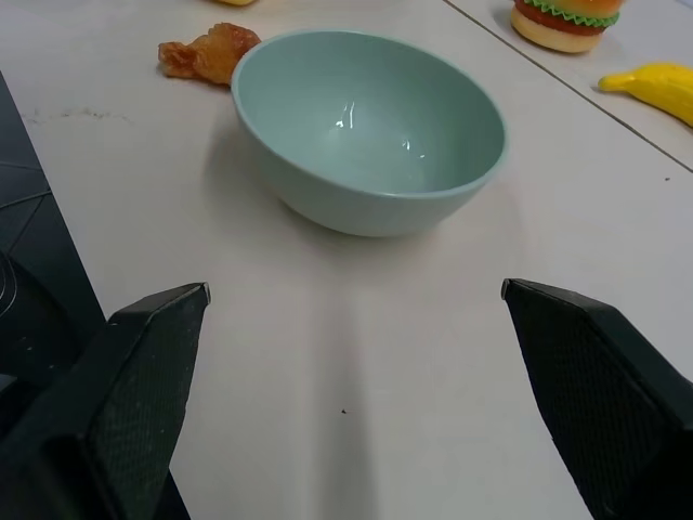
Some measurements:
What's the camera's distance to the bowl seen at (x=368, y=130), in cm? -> Depth: 26.2 centimetres.
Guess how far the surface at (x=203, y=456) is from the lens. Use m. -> Estimated at 0.154 metres.
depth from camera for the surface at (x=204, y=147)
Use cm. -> That's 25.2 centimetres.
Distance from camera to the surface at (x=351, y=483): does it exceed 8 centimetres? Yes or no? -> yes
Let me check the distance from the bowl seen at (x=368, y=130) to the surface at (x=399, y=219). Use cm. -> 9.0 centimetres or so.
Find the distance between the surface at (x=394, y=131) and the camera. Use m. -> I'd say 0.261 metres.
